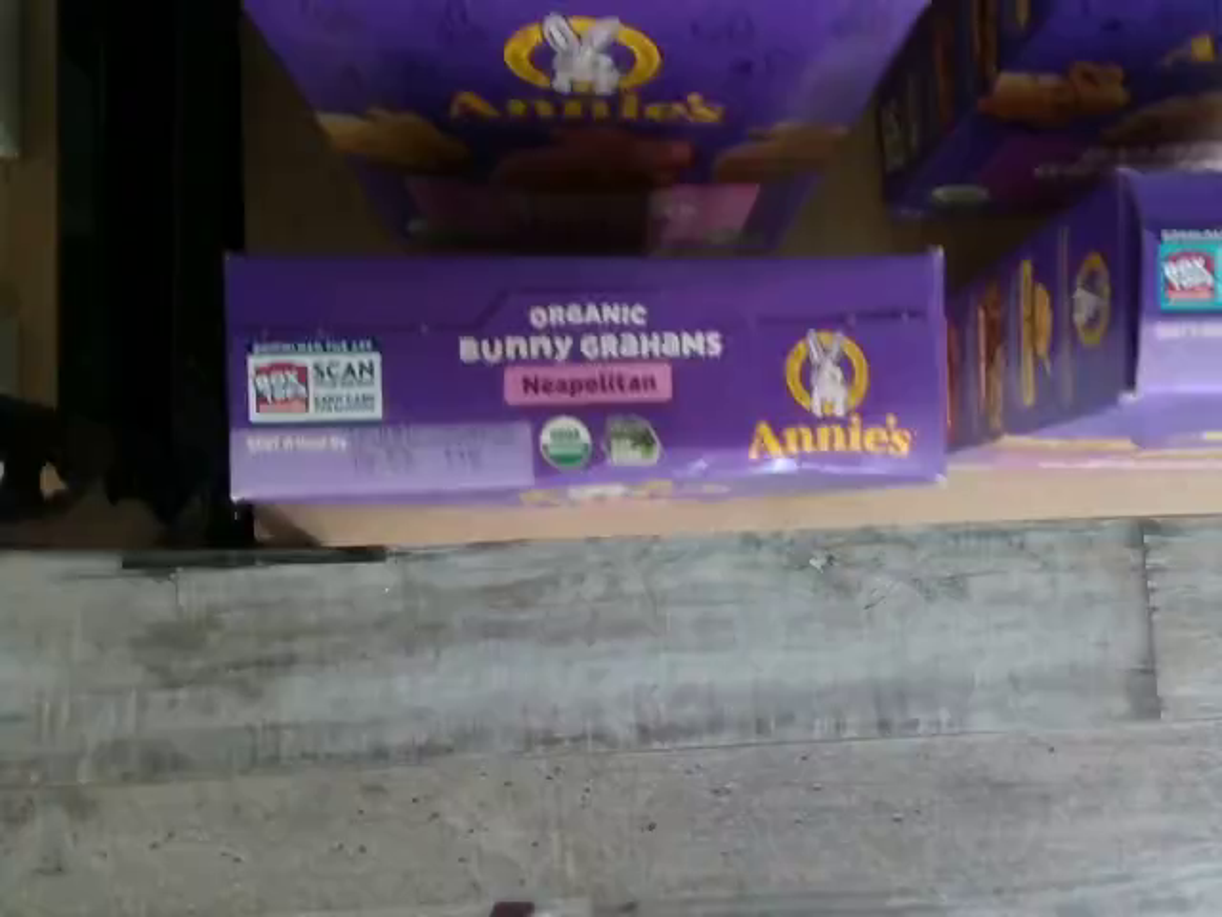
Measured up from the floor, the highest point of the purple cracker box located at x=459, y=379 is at 27.7 cm.
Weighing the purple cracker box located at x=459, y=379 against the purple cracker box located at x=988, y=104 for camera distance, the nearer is the purple cracker box located at x=459, y=379.
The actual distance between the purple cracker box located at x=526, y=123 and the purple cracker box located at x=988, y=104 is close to 12.9 cm.
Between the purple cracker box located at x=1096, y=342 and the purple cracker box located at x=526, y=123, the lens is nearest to the purple cracker box located at x=1096, y=342.
